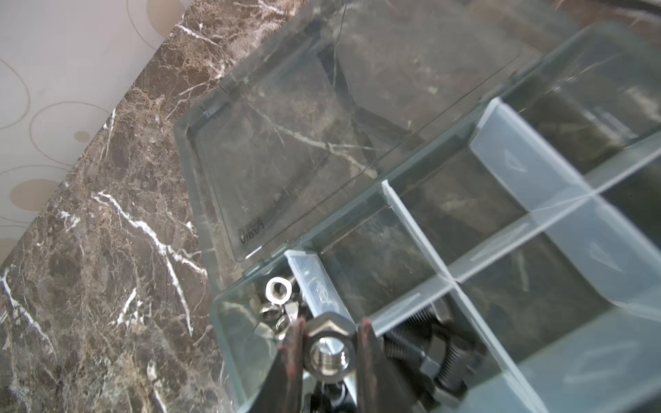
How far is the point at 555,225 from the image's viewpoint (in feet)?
0.465

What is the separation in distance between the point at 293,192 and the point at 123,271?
220mm

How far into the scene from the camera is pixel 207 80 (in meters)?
0.283

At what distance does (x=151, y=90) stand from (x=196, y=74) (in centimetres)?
7.6

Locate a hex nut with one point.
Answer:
[331,352]

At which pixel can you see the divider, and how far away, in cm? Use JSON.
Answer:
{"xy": [314, 287], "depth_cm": 15.1}

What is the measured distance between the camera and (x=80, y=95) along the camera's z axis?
340 mm

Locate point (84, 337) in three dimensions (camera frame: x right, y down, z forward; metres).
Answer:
(-0.274, 0.138, 0.259)

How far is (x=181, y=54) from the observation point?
30.8 centimetres

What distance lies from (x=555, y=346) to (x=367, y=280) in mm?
117

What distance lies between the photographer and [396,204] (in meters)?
0.138

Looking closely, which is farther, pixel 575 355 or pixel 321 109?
pixel 321 109

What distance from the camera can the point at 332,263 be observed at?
0.634 feet

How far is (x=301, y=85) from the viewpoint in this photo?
240 millimetres

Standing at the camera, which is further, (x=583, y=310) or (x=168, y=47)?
(x=168, y=47)

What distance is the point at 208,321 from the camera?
21.8cm

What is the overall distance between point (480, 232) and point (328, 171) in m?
0.128

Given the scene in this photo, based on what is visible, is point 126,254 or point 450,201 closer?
point 450,201

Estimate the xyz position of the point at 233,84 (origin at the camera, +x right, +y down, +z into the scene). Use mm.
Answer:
(-110, -128, 265)
